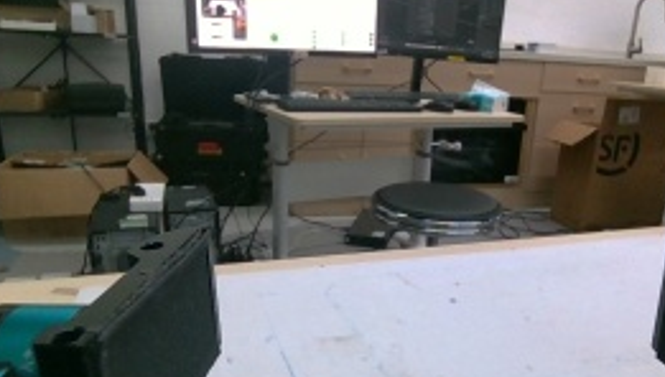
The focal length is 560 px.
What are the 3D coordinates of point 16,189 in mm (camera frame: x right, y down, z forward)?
(-1256, 11, 2332)

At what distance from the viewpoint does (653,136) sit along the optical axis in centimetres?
254.1

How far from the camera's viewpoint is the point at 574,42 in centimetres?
348.0

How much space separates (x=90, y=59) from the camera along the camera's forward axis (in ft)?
9.901

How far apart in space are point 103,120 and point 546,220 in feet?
7.823

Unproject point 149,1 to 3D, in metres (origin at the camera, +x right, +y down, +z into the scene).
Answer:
(-0.920, -0.944, 2.975)

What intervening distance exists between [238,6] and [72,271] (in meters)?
1.176

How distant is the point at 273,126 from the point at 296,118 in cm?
44.3

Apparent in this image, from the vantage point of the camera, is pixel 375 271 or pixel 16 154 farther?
pixel 16 154

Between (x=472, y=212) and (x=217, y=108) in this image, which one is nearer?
(x=472, y=212)

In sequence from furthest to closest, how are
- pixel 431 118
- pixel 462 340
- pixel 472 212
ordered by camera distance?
1. pixel 431 118
2. pixel 472 212
3. pixel 462 340

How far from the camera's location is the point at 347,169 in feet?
6.691

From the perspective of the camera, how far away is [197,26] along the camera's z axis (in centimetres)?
169.1

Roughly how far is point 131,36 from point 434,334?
108.30 inches

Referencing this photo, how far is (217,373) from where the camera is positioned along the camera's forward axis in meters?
0.326

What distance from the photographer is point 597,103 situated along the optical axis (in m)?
2.971

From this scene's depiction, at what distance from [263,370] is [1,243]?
2449mm

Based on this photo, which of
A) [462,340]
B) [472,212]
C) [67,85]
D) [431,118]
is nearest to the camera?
[462,340]

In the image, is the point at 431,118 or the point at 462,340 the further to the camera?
the point at 431,118

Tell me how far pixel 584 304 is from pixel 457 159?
255.3 cm

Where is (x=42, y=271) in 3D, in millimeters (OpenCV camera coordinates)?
(-1072, 312, 2134)

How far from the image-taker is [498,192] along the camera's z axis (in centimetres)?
299.5

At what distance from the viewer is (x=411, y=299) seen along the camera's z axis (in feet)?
1.401
